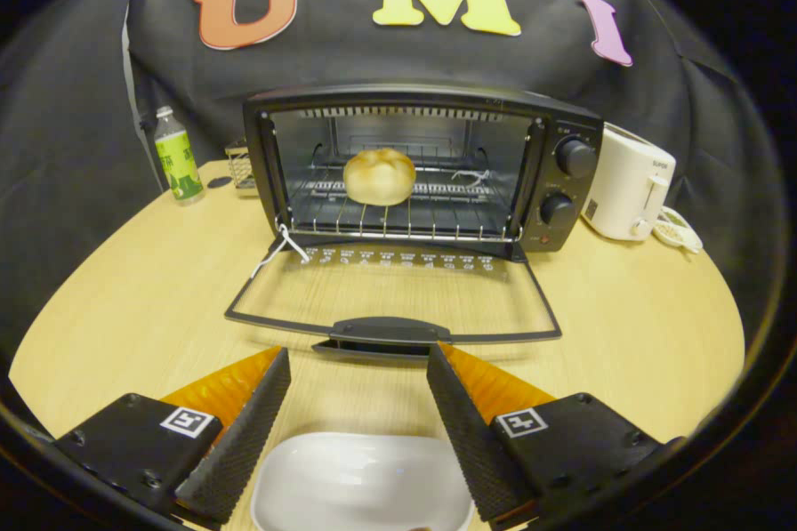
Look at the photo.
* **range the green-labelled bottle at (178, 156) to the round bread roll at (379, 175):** 36.8 cm.
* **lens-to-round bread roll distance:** 26.5 cm.
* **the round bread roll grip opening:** 7.2 cm.
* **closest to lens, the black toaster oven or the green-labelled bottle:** The black toaster oven.
